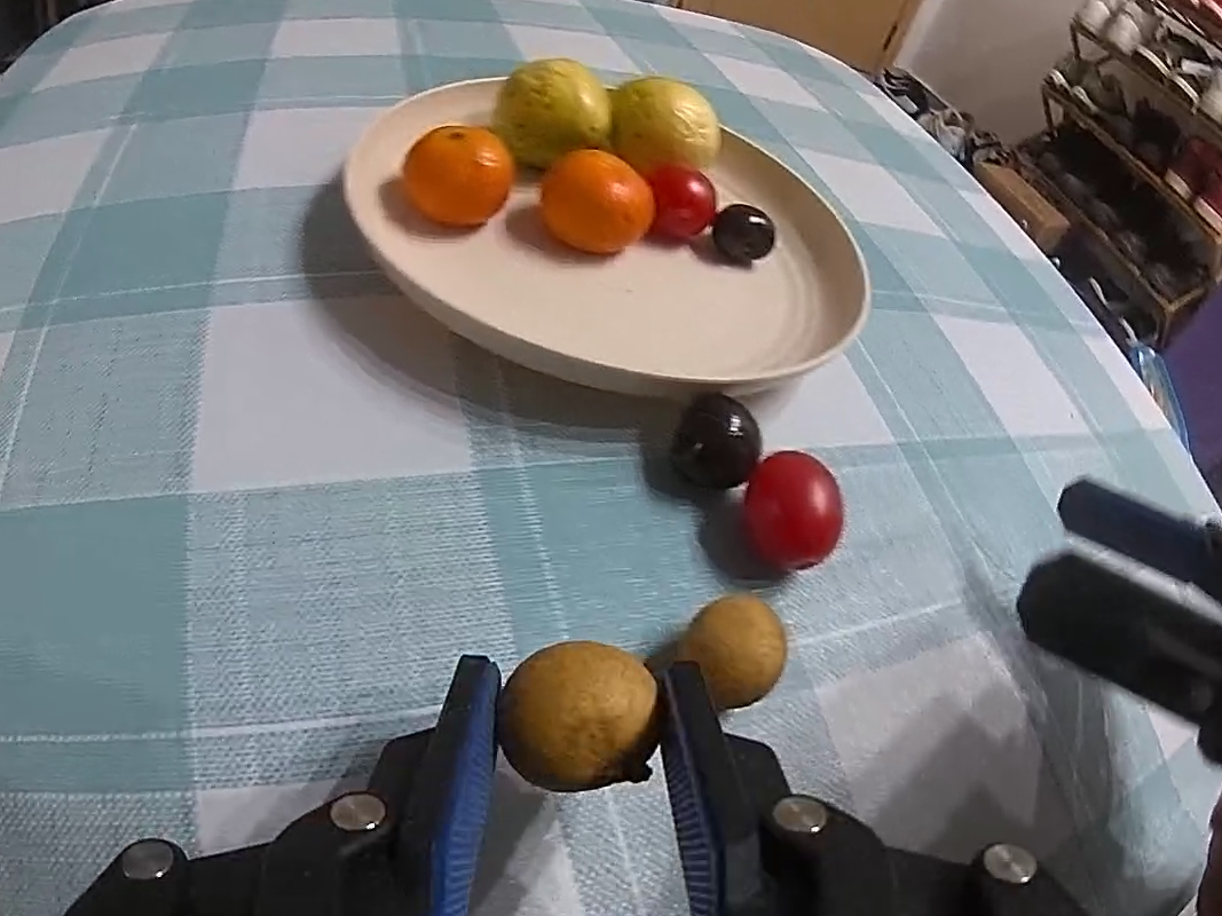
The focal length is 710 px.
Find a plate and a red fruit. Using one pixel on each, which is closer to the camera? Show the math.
Plate: pixel (652, 318), depth ≈ 23.5 cm
Red fruit: pixel (791, 499), depth ≈ 17.5 cm
Compare the depths: 17.5 < 23.5
Answer: red fruit
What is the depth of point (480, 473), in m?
0.187
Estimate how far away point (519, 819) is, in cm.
13.9
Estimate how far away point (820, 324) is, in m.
0.246
